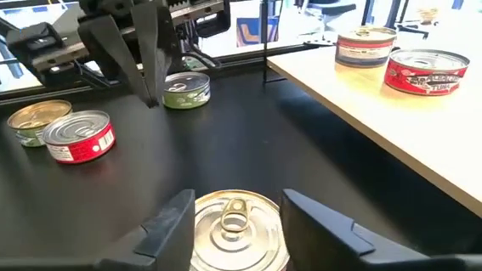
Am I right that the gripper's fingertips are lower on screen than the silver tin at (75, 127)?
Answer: Yes.
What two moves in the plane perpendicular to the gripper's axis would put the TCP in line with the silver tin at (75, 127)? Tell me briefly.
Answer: Go 0.192 m to the left and 0.036 m down.
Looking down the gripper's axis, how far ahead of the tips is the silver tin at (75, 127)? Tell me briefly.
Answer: Looks like 0.247 m.
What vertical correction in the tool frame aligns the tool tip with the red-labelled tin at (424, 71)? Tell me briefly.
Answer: About 0.034 m up.
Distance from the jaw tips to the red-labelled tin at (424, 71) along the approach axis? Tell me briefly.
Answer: Around 0.242 m forward.
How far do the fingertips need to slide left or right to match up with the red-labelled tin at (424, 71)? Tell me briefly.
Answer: Around 0.234 m to the right.
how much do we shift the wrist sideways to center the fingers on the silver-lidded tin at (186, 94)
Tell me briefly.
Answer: Close to 0.058 m to the left.
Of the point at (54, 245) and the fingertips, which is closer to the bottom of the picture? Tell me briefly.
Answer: The point at (54, 245) is nearer the bottom of the picture than the fingertips.
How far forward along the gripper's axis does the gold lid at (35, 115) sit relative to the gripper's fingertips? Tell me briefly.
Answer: Something like 0.294 m.
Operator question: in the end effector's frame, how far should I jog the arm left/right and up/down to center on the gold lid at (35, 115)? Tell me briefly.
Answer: Shift 0.272 m to the left and 0.031 m down.
